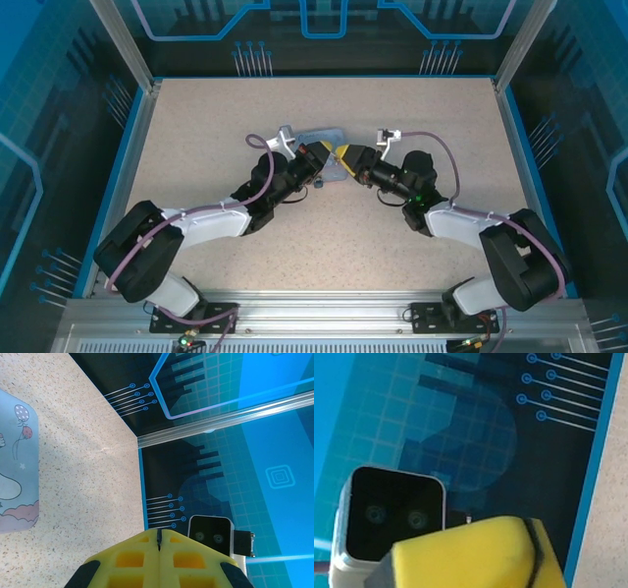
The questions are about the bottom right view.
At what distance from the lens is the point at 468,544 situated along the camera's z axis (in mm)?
115

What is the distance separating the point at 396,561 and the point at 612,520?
1.691 ft

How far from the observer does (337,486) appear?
2.407 ft

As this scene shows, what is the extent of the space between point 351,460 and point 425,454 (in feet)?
0.376

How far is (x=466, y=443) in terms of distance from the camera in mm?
761

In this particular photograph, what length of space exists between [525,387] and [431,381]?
156mm

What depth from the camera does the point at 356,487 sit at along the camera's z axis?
0.630ft

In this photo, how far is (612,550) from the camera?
57.0 cm

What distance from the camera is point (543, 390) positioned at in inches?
30.83

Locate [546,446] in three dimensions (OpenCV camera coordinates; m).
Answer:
(0.127, -0.040, 0.774)

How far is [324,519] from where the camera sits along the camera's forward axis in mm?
726

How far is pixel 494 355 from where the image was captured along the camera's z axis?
0.781 meters

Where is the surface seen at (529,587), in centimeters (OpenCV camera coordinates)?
(1.4, 2.7, 10.7)

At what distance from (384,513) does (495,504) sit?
0.568 meters

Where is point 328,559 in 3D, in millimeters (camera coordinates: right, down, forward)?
(-217, 138, 721)

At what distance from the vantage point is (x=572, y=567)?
724 mm

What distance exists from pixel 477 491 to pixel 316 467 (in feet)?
0.833
